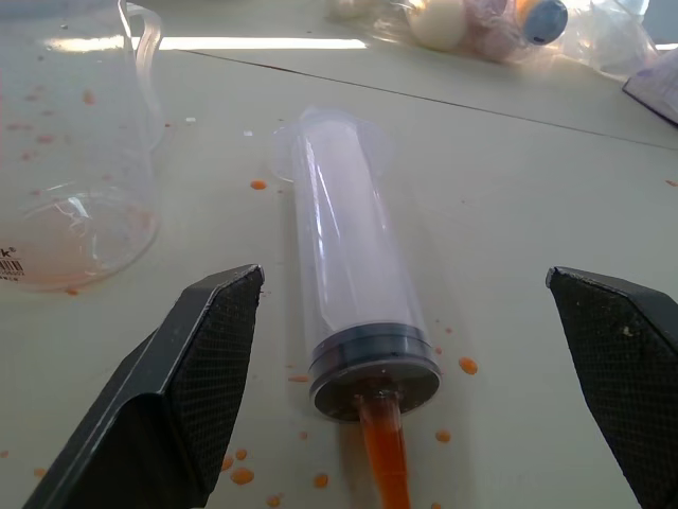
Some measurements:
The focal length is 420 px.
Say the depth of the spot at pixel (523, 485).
4.5 inches
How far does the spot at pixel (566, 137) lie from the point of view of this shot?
12.4 inches
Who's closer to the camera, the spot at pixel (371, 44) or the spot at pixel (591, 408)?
The spot at pixel (591, 408)
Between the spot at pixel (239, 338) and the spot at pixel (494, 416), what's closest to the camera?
The spot at pixel (239, 338)
